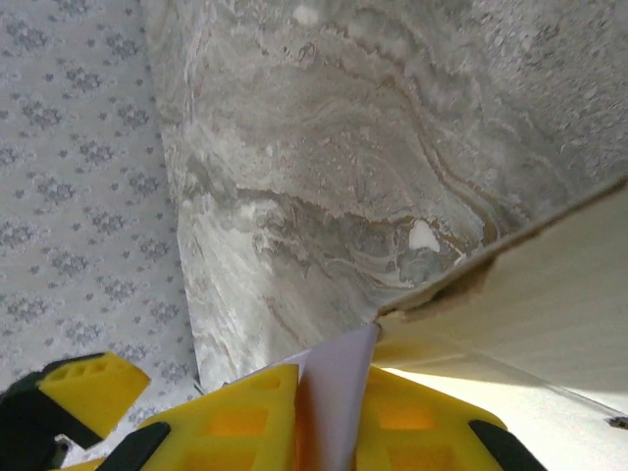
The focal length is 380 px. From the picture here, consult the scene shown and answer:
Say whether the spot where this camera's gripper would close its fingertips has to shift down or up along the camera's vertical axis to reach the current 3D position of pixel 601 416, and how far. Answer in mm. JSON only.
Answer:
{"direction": "down", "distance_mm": 39}

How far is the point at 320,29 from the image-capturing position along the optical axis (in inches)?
10.25

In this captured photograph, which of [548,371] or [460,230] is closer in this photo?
[548,371]

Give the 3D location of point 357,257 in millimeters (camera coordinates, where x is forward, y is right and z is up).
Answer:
(267, 29, -15)

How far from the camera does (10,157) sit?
22.14 inches

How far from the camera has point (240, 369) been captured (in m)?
0.499

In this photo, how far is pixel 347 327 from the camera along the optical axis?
0.291m

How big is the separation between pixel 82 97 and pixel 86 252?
25.1cm

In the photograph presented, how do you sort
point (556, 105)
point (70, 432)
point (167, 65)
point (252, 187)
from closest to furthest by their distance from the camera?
point (556, 105) < point (70, 432) < point (252, 187) < point (167, 65)

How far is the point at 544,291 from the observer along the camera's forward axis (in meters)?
0.168

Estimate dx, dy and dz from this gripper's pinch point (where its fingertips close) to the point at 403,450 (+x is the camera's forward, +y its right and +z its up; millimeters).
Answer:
(-35, 12, 3)

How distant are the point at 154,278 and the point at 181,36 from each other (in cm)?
40.2

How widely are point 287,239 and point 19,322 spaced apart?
0.497m

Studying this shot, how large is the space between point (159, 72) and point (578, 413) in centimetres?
64.0

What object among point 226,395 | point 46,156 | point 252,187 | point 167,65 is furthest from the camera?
point 46,156

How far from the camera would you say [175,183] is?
608mm

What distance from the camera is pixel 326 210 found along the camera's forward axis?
0.949 ft

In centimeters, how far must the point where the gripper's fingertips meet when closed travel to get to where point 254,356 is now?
38.3

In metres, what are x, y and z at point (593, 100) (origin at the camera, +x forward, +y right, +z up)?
(0.141, 0.103, 0.050)

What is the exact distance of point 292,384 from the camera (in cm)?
7.9

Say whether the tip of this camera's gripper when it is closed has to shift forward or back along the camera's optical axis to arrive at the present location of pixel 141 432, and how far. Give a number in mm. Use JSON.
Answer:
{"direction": "back", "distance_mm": 31}

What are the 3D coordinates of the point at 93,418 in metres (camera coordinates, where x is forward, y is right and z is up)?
(0.249, -0.145, -0.120)

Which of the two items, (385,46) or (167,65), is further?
(167,65)

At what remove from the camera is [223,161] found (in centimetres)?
43.6

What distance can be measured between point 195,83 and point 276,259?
254mm

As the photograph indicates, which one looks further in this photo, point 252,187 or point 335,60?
point 252,187
